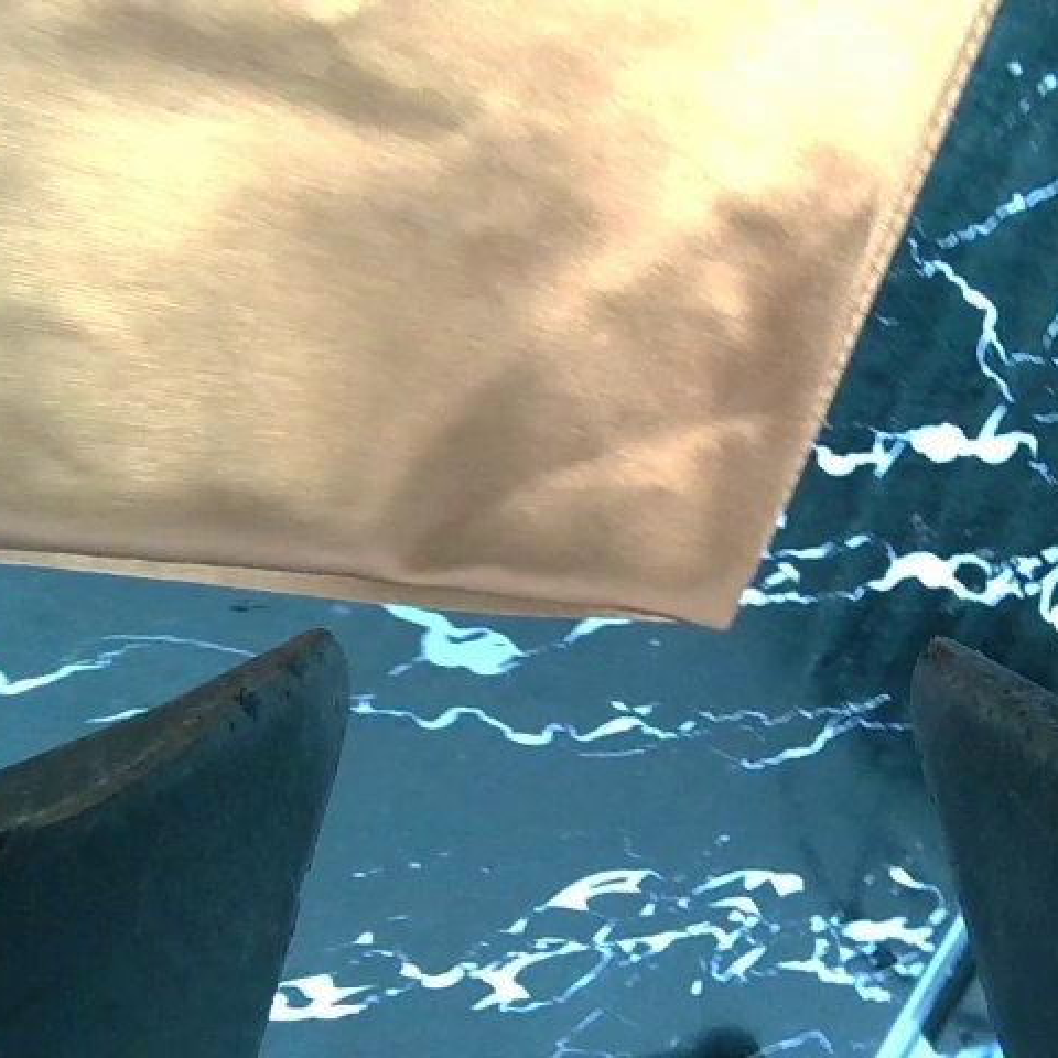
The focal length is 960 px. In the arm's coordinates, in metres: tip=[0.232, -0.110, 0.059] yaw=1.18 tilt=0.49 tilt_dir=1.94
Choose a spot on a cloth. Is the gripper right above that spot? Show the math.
Cloth: pixel (344, 298)
Spot straight below the gripper: (552, 526)
Offset right in the image ≈ -0.031 m
Offset up in the image ≈ 0.047 m
Image right, in the arm's axes = (cos(yaw), sin(yaw)) = (cos(1.18), sin(1.18)) = (0.381, 0.925)
Image up, in the arm's axes = (-sin(yaw), cos(yaw)) = (-0.925, 0.381)
Move = offset right · image right + offset up · image up = -0.031 · (0.381, 0.925) + 0.047 · (-0.925, 0.381) = (-0.055, -0.011) m
New position = tip + move = (0.232, -0.110) + (-0.055, -0.011) = (0.177, -0.121) m
Length of the move = √((-0.055)² + (-0.011)²) = 0.056 m
Lined up (within 0.02 m)? 0.056 ≥ 0.02, so no
